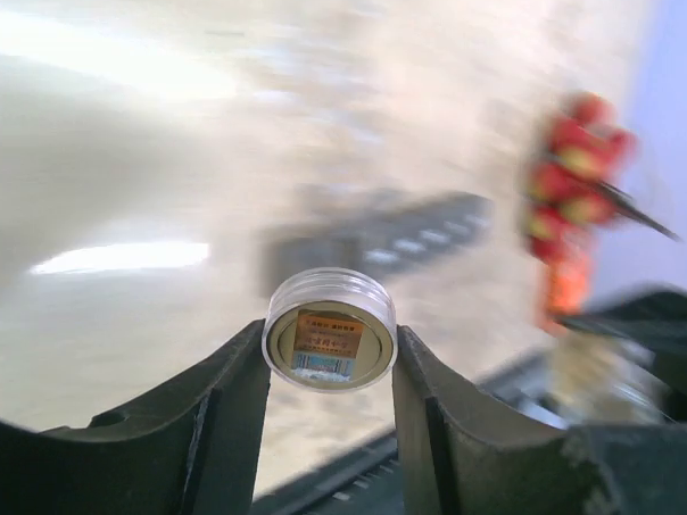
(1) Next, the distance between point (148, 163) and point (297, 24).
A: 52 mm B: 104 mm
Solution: B
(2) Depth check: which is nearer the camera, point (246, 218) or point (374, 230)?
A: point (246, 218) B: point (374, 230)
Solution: A
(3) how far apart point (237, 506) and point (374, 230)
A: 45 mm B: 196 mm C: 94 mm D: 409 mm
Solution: B
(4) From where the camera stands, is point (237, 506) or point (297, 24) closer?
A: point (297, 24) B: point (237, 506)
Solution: B
